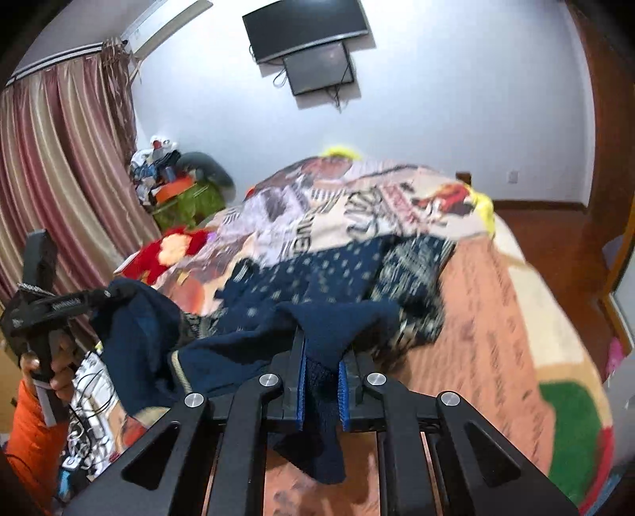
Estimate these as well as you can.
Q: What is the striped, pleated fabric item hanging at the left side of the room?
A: A curtain.
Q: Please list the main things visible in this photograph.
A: The photograph shows a bed with patterned covers, dark blue fabric held by a gripper, a striped curtain, wall-mounted screens, a pile of belongings and a hand holding a black device.
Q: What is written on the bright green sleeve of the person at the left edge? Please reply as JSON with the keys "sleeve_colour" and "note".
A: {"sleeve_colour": "orange", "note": "The sleeve is orange rather than bright green, and no writing is discernible on it."}
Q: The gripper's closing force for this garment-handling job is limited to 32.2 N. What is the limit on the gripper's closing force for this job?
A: 32.2 N.
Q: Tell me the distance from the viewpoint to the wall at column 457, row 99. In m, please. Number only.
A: 1.07
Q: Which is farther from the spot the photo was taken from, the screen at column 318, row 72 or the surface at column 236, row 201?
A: surface at column 236, row 201
